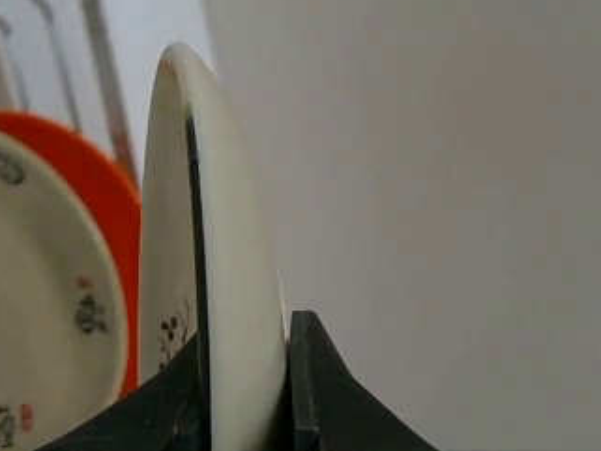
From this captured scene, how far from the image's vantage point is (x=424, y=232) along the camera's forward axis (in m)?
0.502

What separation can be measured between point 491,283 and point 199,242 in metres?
0.407

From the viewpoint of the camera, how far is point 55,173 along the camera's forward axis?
0.901ft

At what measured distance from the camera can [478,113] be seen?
45.6cm

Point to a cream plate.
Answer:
[225,296]

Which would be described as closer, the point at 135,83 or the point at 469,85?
the point at 469,85

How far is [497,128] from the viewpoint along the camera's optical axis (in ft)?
1.482

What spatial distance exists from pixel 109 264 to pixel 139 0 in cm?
29.8

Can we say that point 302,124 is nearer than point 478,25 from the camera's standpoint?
No

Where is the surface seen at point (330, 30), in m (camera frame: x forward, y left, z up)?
(0.503, -0.020, 0.133)

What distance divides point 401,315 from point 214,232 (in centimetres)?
44.1

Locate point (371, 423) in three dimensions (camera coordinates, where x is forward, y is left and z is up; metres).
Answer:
(0.087, -0.008, -0.024)

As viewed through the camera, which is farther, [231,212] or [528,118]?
[528,118]

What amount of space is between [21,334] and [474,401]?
1.080 ft

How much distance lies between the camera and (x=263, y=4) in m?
0.530

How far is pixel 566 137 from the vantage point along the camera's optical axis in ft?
1.407

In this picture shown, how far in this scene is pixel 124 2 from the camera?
502 millimetres

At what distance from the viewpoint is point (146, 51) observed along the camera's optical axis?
51.6 centimetres
